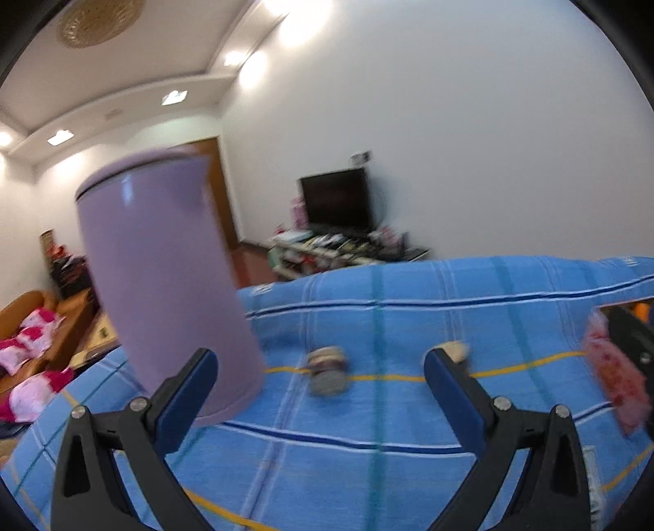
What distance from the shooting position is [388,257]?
139.2cm

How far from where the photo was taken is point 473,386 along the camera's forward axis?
7.3cm

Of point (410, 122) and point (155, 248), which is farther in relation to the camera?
point (410, 122)

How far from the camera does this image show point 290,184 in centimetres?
250.6

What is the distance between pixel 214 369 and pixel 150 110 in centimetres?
470.5

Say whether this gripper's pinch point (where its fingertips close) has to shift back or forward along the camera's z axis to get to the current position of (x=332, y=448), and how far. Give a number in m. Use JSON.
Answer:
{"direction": "forward", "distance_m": 0.024}

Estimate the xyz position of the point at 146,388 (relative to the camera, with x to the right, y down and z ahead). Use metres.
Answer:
(-0.164, 0.103, 0.178)

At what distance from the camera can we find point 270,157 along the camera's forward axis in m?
2.652

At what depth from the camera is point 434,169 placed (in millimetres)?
1252

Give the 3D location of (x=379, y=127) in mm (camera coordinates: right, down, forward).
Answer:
(398, -1022, 1420)

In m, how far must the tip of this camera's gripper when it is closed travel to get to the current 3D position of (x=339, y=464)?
0.097

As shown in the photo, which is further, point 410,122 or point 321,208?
point 321,208

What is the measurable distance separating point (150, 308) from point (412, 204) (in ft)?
5.211

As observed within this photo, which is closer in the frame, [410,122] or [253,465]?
[253,465]

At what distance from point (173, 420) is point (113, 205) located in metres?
0.146

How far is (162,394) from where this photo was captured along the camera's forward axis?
2.68 inches

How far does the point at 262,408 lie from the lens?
203 mm

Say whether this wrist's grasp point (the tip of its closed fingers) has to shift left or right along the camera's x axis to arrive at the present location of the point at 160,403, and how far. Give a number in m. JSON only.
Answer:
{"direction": "left", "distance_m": 0.053}

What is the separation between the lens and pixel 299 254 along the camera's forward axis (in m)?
2.138

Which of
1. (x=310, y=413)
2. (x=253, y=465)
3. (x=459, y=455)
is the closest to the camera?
(x=459, y=455)

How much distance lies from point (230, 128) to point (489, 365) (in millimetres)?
4316

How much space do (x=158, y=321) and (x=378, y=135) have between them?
5.636 feet

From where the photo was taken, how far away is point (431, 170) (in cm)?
126.7

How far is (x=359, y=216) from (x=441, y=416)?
166.9 cm

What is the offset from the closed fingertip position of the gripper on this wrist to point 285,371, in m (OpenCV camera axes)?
(-0.036, 0.061, 0.118)

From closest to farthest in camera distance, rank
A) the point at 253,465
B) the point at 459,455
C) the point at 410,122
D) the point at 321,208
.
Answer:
the point at 459,455
the point at 253,465
the point at 410,122
the point at 321,208

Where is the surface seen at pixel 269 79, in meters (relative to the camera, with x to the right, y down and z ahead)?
(-0.560, -2.241, 2.087)
